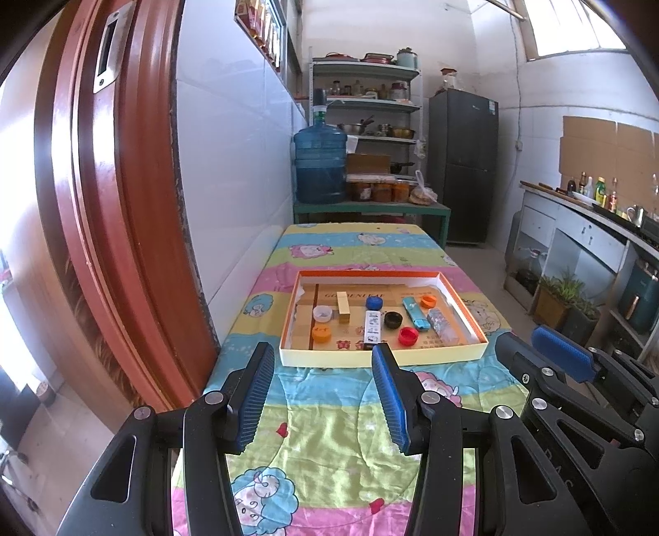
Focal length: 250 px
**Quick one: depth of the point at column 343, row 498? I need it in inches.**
7.0

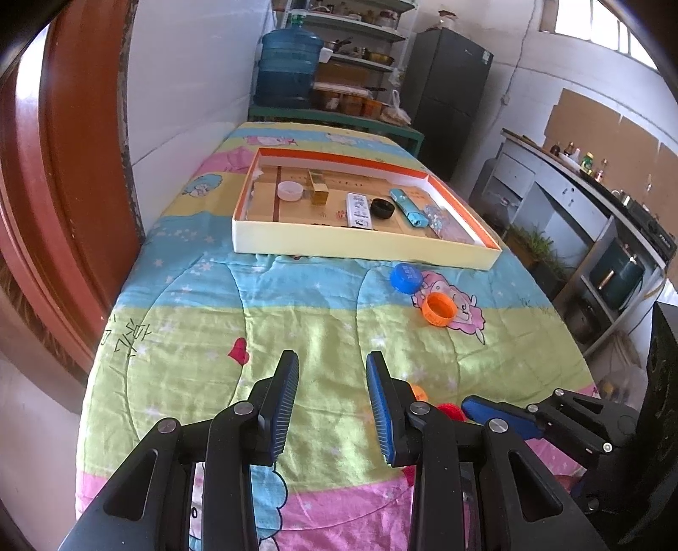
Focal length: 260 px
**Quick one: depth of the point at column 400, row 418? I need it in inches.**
3.0

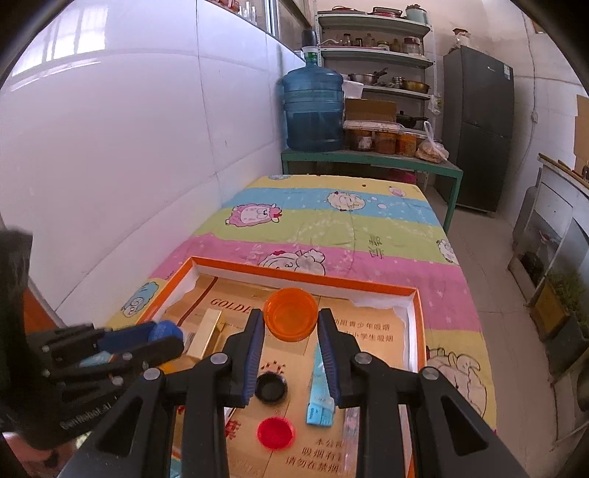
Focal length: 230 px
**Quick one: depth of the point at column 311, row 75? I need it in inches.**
27.5

